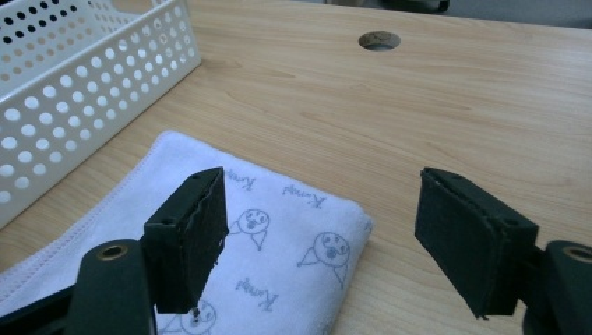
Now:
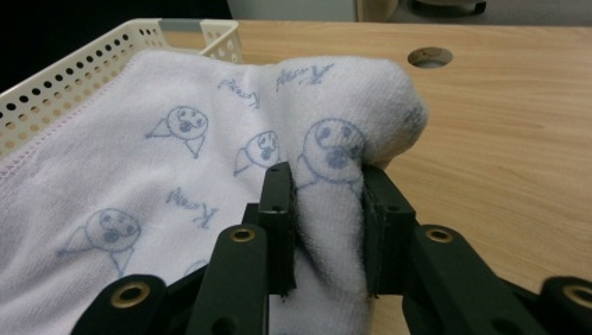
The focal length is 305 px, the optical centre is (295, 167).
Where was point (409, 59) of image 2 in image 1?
[361, 41]
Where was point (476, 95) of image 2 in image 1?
[417, 78]
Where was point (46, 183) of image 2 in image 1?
out of view
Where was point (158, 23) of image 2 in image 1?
out of view
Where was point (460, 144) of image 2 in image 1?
[396, 122]
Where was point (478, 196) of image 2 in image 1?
[406, 169]
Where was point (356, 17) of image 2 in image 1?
[325, 4]
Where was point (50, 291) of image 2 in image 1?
out of view
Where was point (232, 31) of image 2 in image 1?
out of view
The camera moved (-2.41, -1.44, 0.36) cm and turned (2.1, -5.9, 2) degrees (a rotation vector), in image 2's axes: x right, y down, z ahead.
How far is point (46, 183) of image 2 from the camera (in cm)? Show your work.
Same point in image 1: out of view, so can't triangulate
Depth by eye ≈ 12.8 cm
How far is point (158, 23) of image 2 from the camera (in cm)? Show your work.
Same point in image 1: out of view, so can't triangulate
Depth by eye ≈ 39.3 cm
